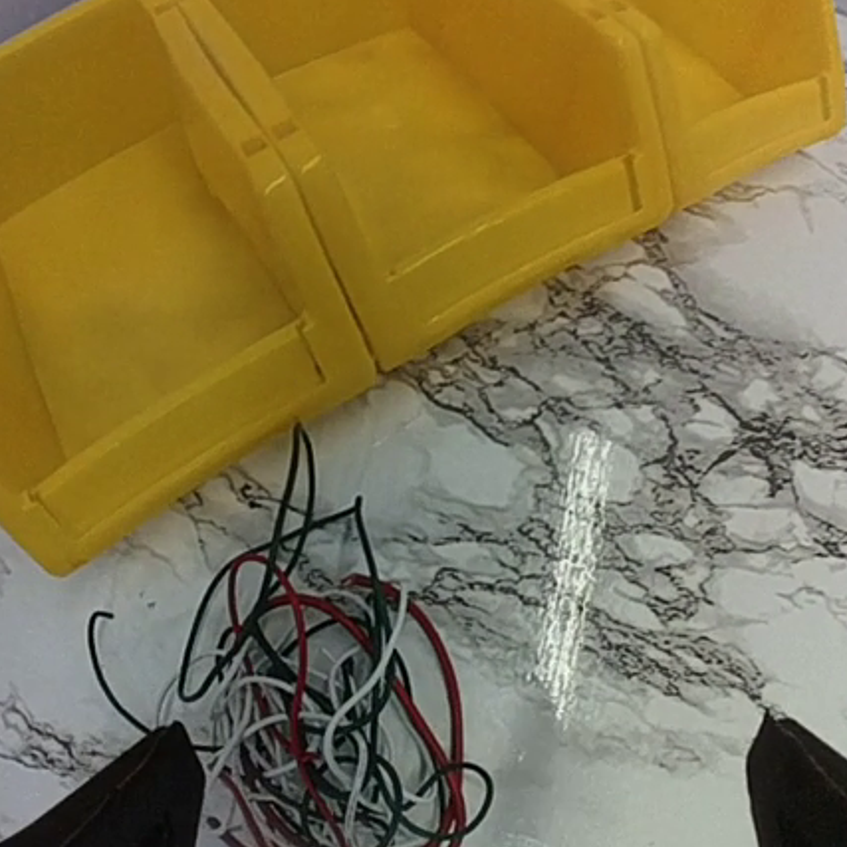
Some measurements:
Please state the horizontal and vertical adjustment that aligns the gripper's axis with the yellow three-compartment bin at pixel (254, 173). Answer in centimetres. You'd move 5.7 cm to the left and 7.9 cm up.
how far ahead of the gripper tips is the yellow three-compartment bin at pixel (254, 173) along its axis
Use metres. Something like 0.112 m.
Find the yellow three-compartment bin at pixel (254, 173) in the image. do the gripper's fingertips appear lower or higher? In the image, the gripper's fingertips appear lower than the yellow three-compartment bin at pixel (254, 173).
